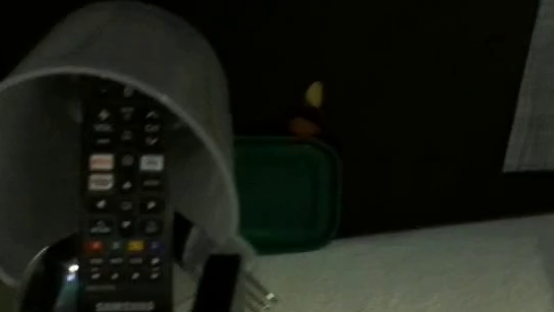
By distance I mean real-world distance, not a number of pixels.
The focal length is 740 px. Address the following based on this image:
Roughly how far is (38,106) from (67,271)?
95mm

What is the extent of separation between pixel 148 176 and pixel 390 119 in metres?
0.156

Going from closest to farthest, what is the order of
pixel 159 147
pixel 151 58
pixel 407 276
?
pixel 151 58 → pixel 159 147 → pixel 407 276

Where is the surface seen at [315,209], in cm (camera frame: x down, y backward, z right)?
(3.4, -46.9, 2.4)

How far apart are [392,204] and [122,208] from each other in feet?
0.632

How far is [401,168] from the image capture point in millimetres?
460

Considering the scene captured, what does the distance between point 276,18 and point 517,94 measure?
147mm

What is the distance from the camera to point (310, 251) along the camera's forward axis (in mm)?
484

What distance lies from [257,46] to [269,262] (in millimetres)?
145

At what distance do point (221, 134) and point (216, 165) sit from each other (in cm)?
1.7

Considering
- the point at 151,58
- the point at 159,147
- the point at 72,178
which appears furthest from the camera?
the point at 72,178

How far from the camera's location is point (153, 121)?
36.7 cm

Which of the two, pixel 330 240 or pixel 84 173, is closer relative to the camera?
pixel 84 173

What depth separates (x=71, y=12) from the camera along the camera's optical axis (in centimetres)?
40.3

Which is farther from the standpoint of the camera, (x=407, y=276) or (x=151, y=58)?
(x=407, y=276)

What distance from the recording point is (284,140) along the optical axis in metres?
0.444

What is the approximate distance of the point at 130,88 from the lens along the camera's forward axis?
371mm

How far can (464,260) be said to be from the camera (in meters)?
0.457

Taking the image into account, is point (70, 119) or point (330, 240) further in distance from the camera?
point (330, 240)

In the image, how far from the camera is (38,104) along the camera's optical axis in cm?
39.6

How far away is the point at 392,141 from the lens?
45.0cm

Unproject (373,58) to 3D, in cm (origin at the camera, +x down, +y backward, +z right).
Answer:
(-5.4, -41.9, 5.4)

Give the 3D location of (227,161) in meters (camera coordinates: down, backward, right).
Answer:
(0.002, -0.319, -0.021)
